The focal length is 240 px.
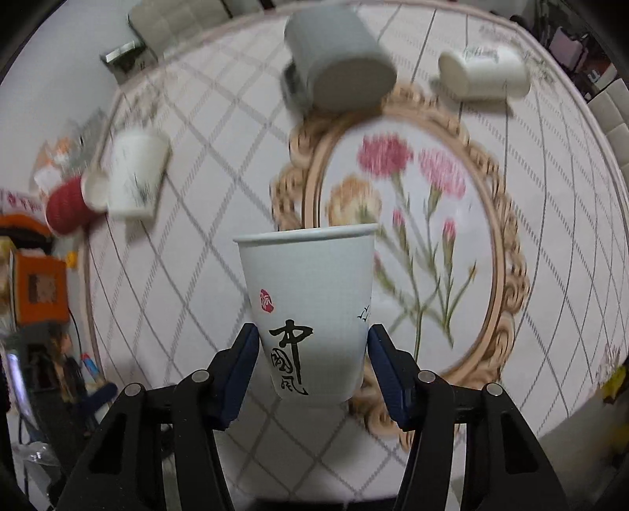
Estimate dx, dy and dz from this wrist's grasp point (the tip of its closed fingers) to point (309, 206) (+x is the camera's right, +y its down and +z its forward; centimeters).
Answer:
(-0.3, -8.5, 6.4)

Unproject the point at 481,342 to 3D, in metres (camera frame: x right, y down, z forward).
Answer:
(0.141, 0.063, 0.160)

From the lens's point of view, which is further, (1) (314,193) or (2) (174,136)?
(2) (174,136)

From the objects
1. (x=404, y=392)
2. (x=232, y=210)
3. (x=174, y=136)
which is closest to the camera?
(x=404, y=392)

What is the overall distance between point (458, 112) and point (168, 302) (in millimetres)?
352

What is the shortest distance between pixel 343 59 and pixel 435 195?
0.133m

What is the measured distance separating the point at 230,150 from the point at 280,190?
3.00 inches

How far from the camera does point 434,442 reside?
4.6cm

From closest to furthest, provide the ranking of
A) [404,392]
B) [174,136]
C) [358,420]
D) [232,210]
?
[404,392] → [358,420] → [232,210] → [174,136]

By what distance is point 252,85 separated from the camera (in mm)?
218

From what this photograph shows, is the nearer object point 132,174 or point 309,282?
point 309,282

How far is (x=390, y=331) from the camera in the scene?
175 mm

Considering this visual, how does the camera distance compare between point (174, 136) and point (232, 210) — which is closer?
point (232, 210)

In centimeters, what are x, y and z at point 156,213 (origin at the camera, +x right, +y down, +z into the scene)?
(-17.2, -5.9, 22.3)

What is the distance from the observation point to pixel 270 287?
0.090 meters

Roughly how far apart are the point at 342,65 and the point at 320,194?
0.111m

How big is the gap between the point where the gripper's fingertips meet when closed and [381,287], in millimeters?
74

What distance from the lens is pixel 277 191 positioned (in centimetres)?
19.9

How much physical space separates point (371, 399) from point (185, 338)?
0.176m

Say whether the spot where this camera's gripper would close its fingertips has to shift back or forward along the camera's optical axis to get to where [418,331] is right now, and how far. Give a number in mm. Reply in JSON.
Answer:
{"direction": "forward", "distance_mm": 42}

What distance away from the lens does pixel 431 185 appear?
0.584 feet

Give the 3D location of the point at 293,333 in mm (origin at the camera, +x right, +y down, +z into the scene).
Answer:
(-7, 26, 95)

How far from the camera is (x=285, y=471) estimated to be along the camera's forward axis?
0.175 metres

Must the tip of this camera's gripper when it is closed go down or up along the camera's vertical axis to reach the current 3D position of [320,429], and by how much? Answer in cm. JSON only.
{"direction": "down", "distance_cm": 10.3}

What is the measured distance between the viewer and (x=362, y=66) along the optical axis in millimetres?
139

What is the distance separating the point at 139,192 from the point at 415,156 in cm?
26.2

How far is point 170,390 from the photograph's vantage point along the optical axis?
6.9cm
